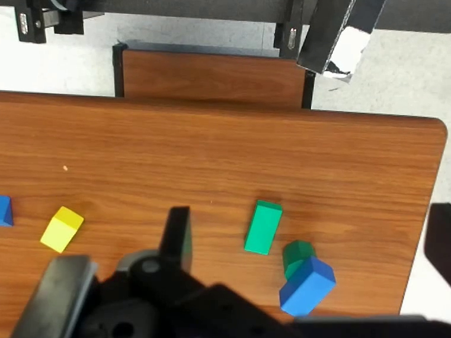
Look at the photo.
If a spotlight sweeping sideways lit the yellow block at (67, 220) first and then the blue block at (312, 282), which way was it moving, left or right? right
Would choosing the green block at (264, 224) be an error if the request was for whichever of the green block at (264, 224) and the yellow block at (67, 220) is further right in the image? no
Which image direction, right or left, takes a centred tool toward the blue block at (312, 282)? right
